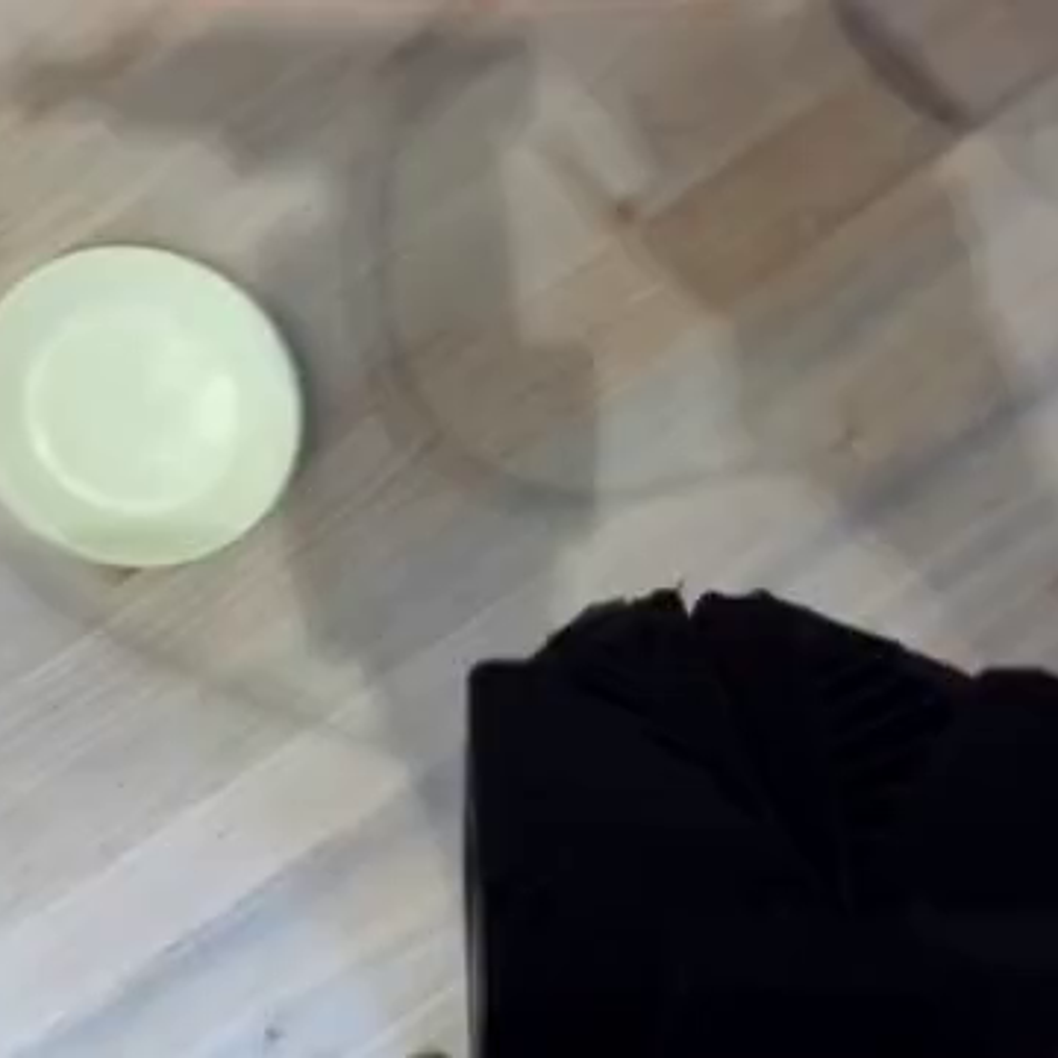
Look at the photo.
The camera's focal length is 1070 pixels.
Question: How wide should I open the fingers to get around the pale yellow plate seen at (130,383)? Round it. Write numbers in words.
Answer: Twelve centimetres.

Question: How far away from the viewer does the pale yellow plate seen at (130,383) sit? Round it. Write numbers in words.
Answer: Thirty-eight centimetres.

